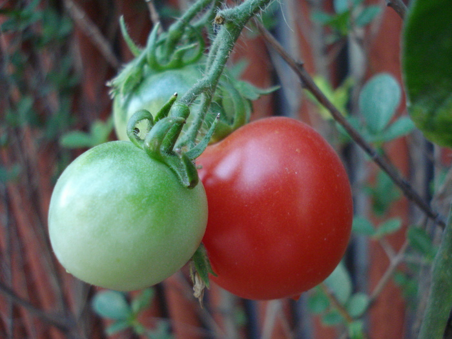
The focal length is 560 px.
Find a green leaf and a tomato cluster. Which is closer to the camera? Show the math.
Green leaf: pixel (379, 101), depth ≈ 16.1 cm
Tomato cluster: pixel (232, 204), depth ≈ 11.5 cm
Depths: 11.5 < 16.1
Answer: tomato cluster
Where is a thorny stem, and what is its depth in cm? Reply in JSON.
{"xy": [351, 130], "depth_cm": 13.4}
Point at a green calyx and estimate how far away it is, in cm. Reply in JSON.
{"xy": [157, 55], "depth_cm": 13.3}
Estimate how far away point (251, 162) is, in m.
0.12
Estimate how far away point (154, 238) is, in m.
0.10
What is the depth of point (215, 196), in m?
0.12
